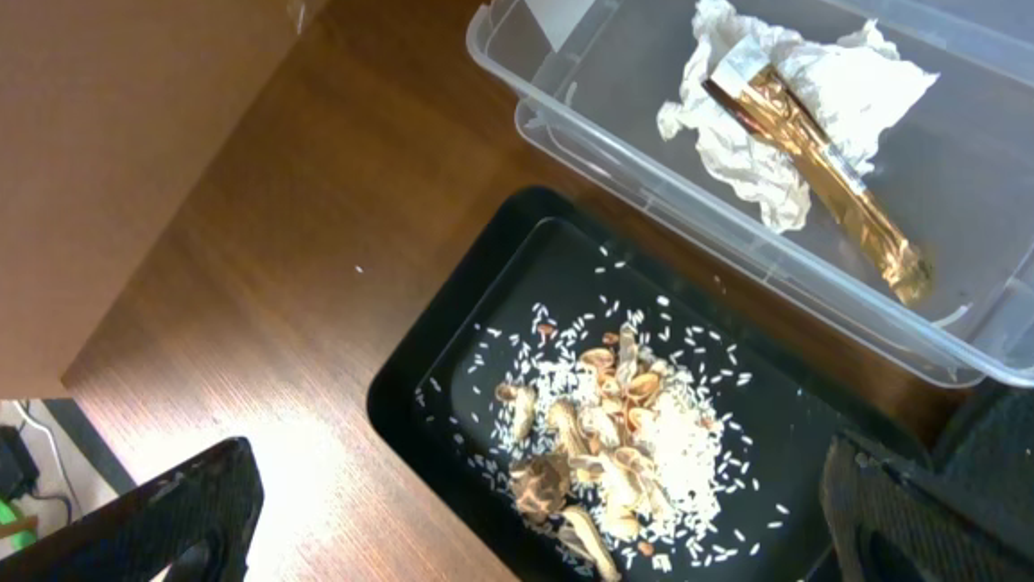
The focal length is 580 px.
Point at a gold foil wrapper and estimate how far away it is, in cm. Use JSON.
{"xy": [766, 106], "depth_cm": 32.4}
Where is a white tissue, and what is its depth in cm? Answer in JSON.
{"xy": [857, 86], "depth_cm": 32.0}
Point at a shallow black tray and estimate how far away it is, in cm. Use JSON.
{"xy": [534, 256], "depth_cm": 39.8}
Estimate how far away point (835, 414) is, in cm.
32.2
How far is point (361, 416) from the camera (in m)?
0.417
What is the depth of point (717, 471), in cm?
33.3
